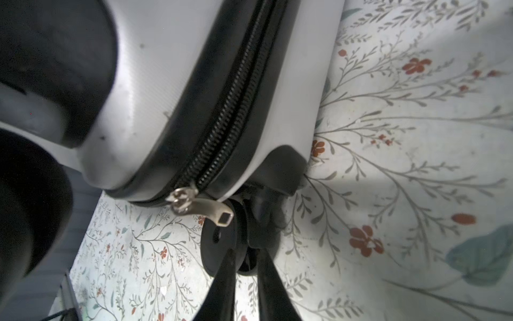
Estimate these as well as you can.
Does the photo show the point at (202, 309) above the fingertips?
no

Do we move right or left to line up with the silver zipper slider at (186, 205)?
left

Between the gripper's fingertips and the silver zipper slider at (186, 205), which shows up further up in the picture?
the silver zipper slider at (186, 205)

